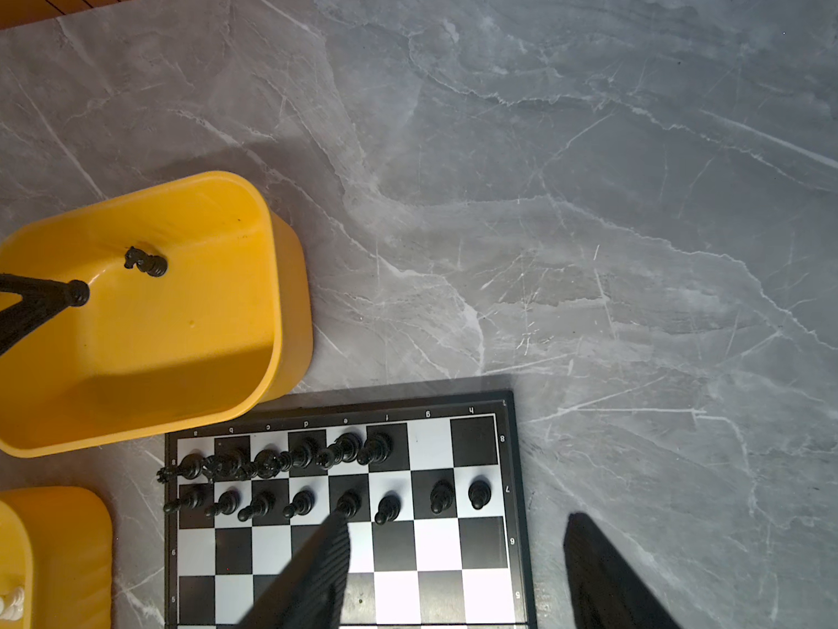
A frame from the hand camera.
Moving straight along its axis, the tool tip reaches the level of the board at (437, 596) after 3.4 inches.
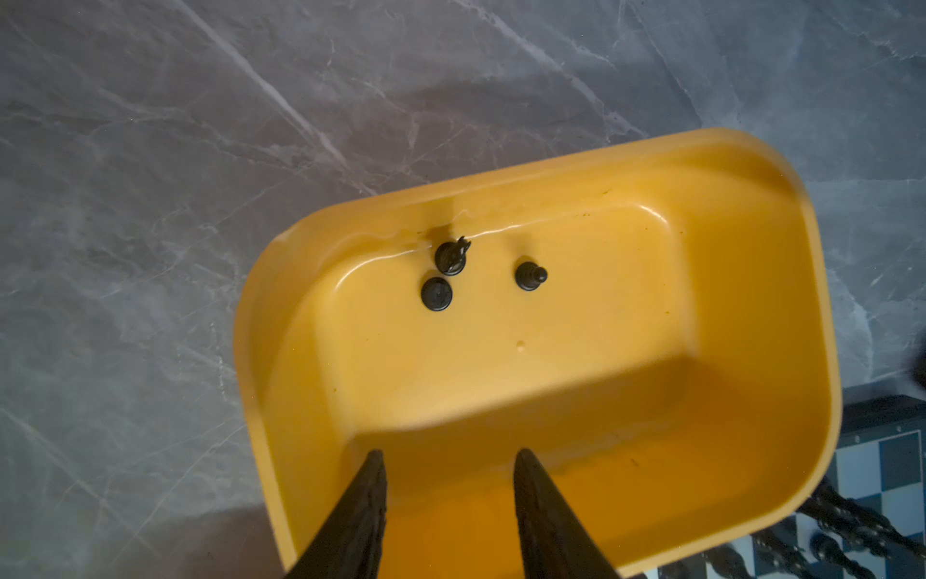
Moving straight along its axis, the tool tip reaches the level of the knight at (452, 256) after 4.1 inches.
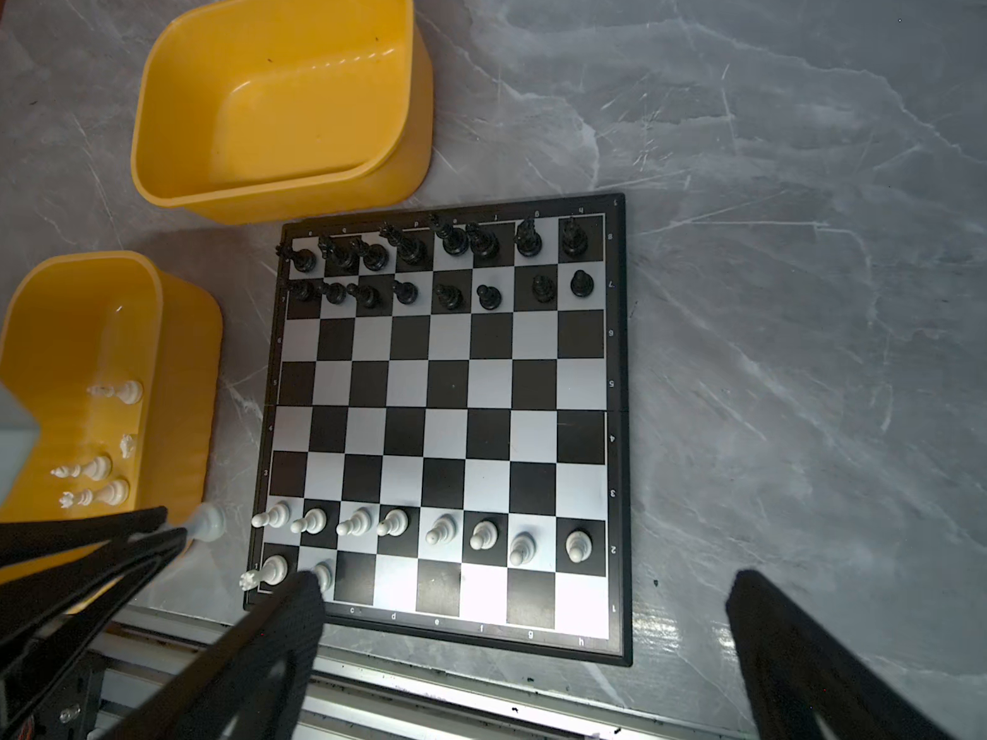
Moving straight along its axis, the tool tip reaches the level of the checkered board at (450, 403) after 7.6 inches.
